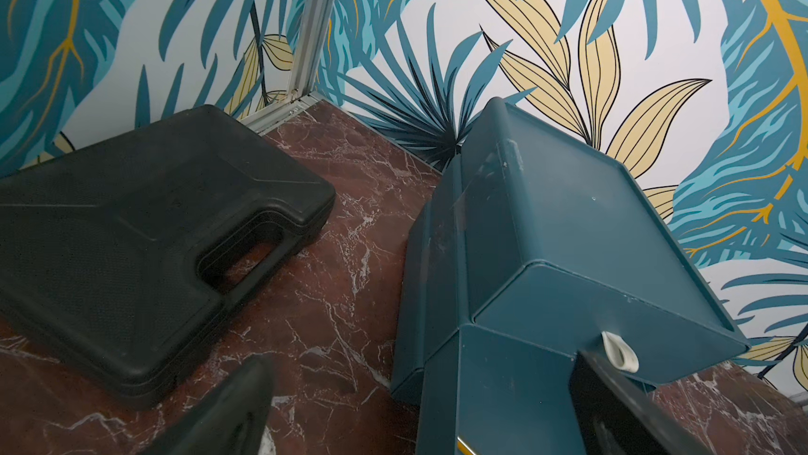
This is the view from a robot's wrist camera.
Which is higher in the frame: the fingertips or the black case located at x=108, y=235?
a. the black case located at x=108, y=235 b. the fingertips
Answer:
a
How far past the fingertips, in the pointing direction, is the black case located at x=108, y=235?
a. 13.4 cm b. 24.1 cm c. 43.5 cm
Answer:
a
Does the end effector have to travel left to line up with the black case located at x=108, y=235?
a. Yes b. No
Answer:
a
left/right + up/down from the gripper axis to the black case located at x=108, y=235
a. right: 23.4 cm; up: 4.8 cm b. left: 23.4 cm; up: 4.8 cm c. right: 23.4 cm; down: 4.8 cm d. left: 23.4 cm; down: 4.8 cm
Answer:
d
